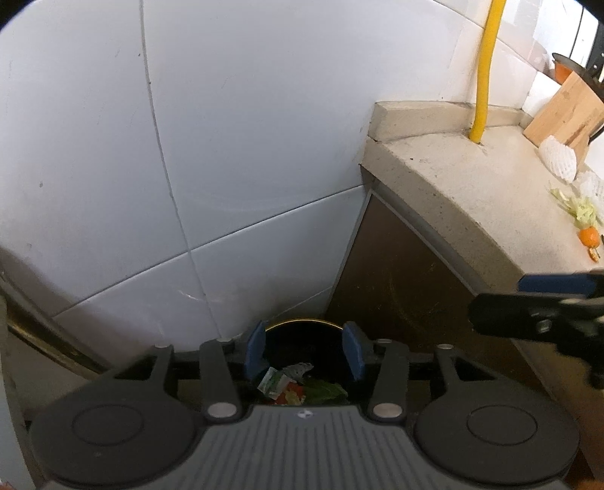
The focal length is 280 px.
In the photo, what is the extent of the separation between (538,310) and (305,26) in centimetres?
21.2

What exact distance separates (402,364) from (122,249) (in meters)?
0.221

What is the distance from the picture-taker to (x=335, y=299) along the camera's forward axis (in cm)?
55.3

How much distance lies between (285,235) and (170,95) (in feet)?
0.681

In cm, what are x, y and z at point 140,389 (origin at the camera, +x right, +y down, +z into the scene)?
(-4.4, 3.5, 6.1)

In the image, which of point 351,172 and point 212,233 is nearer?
point 212,233

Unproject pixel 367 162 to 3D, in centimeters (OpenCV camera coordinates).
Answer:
(7.0, -10.8, 29.4)

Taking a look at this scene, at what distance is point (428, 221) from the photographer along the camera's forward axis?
0.257m

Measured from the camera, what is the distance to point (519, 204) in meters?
0.246

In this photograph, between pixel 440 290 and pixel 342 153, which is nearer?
pixel 342 153

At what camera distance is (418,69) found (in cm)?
23.2

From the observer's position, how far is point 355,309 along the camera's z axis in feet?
1.638

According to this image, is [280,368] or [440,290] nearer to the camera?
[440,290]

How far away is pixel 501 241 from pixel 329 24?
22.5 centimetres

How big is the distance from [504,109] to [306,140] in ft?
1.577

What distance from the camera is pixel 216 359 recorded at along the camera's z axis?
8.6cm

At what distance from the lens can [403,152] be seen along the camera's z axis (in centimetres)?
26.3

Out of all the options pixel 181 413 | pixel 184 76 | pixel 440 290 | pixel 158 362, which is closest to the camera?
pixel 181 413

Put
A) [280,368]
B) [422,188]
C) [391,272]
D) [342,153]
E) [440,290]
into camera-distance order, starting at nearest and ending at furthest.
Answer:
[422,188] → [342,153] → [440,290] → [391,272] → [280,368]

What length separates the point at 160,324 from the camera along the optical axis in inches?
11.89

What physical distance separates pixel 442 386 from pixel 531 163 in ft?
1.600

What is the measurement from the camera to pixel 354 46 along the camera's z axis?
0.179 m

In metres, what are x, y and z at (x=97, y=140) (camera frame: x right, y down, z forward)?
(-0.128, -0.074, 0.128)
